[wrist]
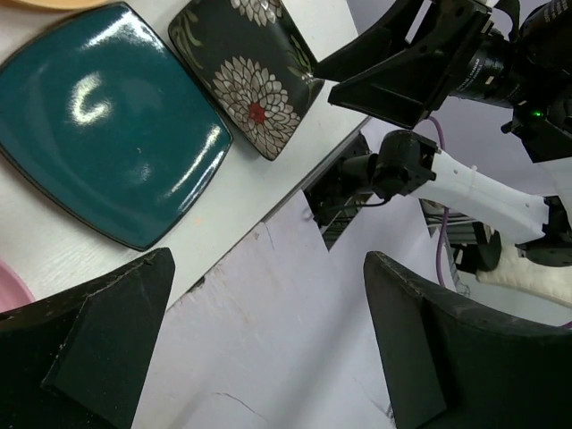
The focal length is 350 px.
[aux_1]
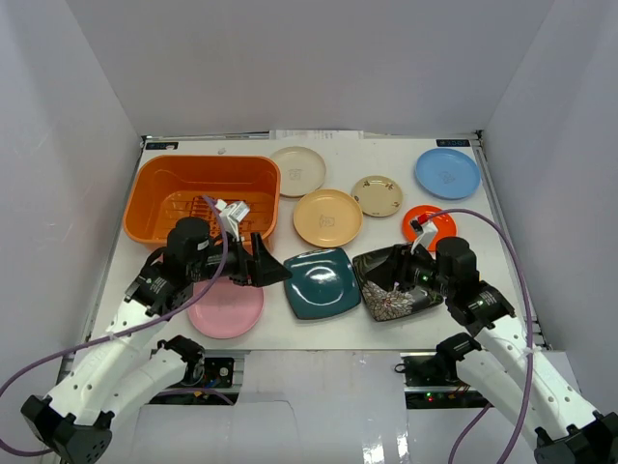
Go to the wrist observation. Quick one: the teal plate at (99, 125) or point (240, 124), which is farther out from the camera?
point (240, 124)

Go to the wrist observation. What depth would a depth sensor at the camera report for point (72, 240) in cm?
30.1 cm

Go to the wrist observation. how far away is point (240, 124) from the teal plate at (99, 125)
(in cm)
16.0 cm

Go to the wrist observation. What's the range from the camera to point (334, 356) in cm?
56.3 cm

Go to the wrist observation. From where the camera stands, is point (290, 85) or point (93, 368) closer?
point (93, 368)

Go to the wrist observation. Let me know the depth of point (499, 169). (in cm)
73.6 cm

